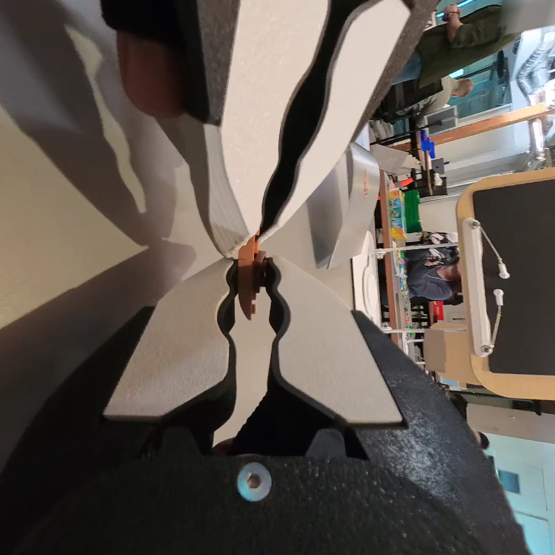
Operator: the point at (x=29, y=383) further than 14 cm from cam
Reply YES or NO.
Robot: NO
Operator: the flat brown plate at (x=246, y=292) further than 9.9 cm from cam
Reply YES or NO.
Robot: YES
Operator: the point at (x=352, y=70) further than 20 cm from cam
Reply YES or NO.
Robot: NO
